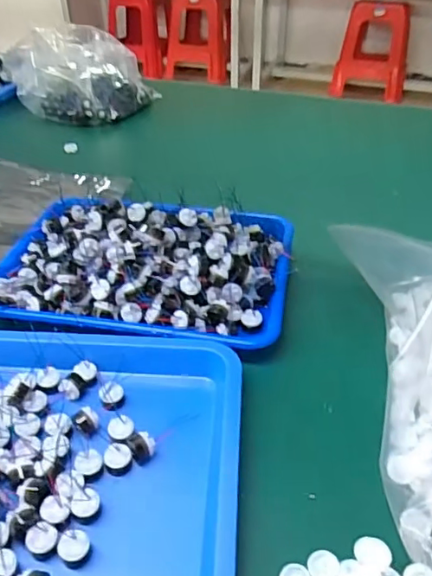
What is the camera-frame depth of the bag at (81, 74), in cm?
113.4
